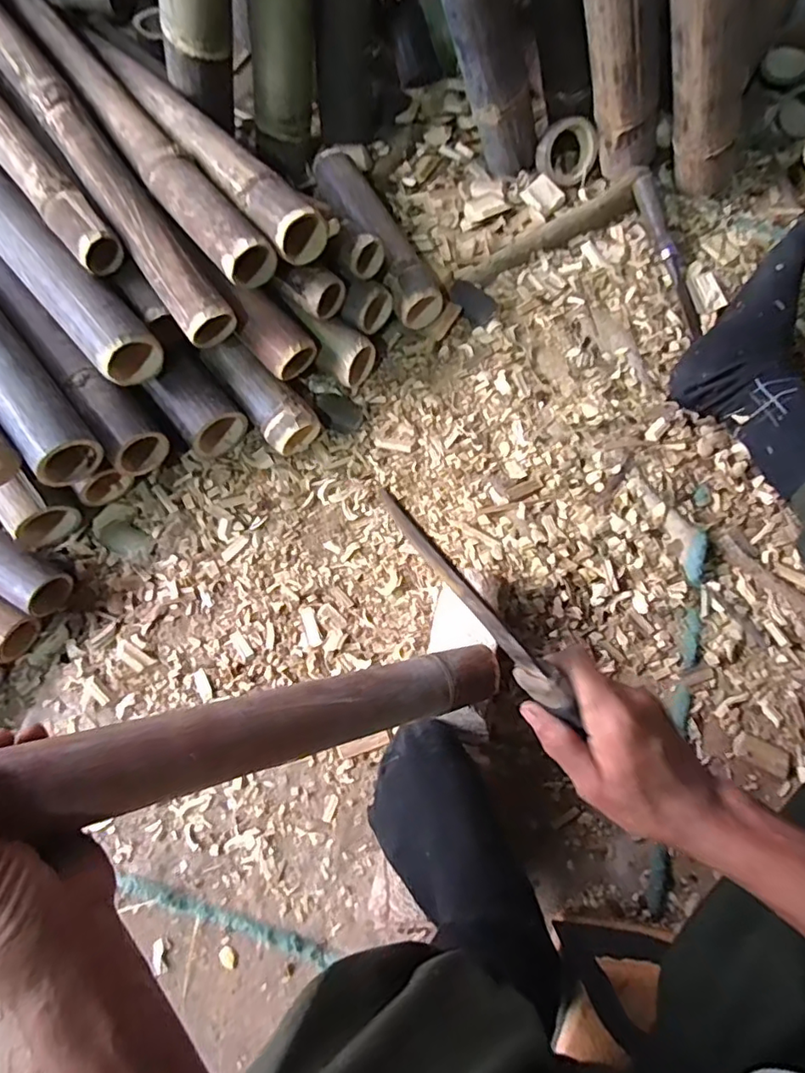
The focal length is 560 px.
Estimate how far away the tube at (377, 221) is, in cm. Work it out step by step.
Endpoints: (324, 151), (434, 323)
Physical size ≈ 25.3 cm
Size in the image = √((434 − 324)² + (323 − 151)²) = 204 px
Distance = focal length × physical size ÷ size in the image = 560 × 25.3 ÷ 204 = 69.5 cm
